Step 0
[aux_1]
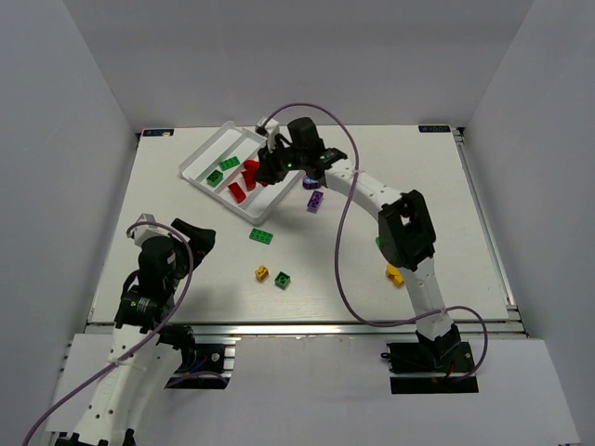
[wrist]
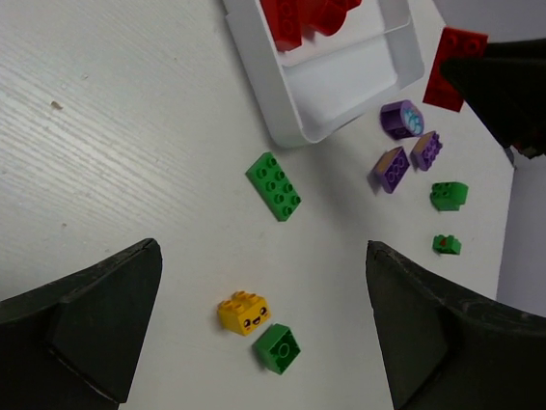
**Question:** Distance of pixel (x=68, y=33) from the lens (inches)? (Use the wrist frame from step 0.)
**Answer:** ~10 inches.

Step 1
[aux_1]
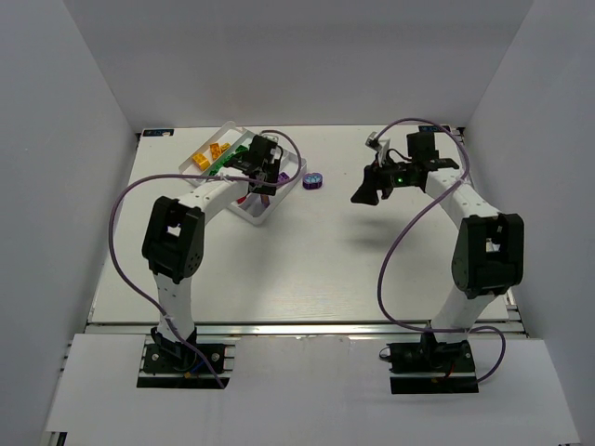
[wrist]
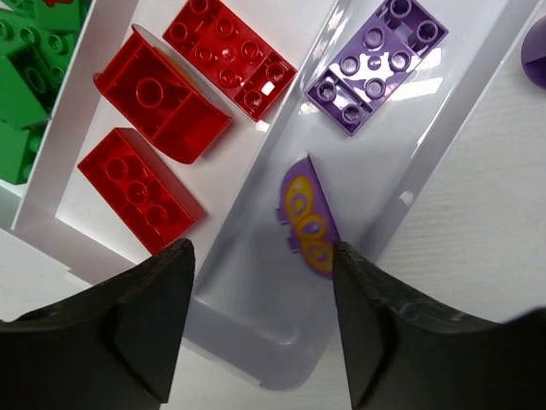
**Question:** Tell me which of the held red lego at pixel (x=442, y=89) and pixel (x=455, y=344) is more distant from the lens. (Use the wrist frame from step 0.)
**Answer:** The held red lego at pixel (x=442, y=89).

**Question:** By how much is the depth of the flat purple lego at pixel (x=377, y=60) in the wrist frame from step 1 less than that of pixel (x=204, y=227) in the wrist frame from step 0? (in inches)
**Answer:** 6 inches.

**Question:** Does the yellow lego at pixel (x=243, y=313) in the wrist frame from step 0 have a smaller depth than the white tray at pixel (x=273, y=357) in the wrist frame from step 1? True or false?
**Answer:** False.

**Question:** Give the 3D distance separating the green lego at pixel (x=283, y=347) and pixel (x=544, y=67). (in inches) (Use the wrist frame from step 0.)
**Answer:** ~12 inches.

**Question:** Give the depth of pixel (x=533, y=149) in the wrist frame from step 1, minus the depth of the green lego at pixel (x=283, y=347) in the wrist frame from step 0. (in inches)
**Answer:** -7 inches.

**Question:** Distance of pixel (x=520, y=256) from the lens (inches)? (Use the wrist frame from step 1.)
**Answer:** ~8 inches.

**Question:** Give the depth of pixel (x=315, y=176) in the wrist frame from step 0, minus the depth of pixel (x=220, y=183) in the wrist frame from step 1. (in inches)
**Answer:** 8 inches.

